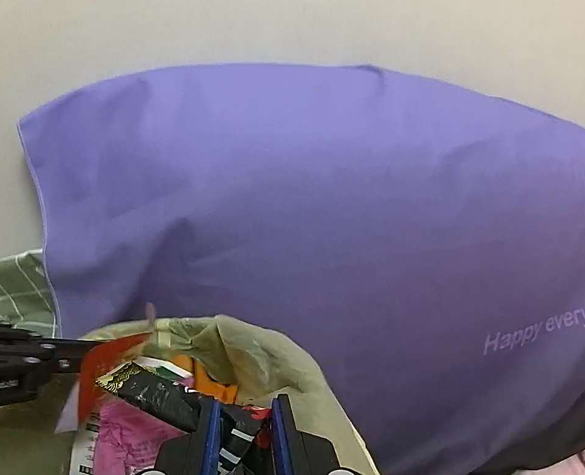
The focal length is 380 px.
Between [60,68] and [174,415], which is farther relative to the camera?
[60,68]

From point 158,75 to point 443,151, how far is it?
270 mm

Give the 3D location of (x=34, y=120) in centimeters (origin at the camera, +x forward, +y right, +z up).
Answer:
(29.2, -23.5, 12.6)

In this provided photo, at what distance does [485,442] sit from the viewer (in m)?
0.382

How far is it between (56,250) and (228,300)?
0.538 feet

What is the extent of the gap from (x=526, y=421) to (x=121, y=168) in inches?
21.90

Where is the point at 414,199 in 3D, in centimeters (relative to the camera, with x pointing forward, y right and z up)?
(32.6, 10.8, 3.6)

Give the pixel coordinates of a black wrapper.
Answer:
(226, 454)

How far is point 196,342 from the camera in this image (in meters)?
0.230

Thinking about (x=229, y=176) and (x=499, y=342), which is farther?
(x=499, y=342)

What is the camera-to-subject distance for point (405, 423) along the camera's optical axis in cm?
36.6

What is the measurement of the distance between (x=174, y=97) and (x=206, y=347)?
21.6 cm

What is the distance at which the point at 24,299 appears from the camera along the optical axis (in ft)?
1.099

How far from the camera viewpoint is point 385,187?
31.8 cm

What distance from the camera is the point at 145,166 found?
0.291 m

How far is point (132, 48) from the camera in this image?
33.2cm

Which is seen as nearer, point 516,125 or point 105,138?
point 105,138

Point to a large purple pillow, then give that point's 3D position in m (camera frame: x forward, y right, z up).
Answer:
(336, 246), at (0.307, 0.035, -0.006)

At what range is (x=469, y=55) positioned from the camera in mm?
436
